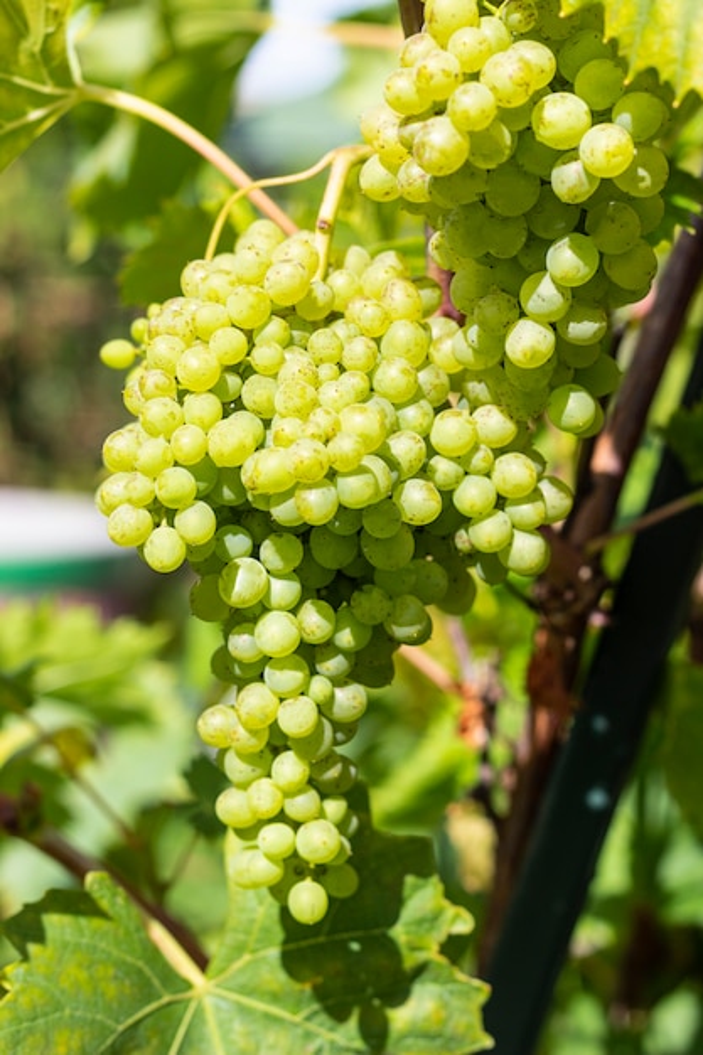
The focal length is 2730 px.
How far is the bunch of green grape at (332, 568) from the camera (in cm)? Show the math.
Opposite edges: (146, 315), (350, 896)
Real span ≈ 18.5 cm
Span in pixels = √((350 − 146)² + (896 − 315)²) = 616 px
Distance = focal length × real span ÷ span in pixels = 2730 × 18.5 ÷ 616 = 82.0 cm
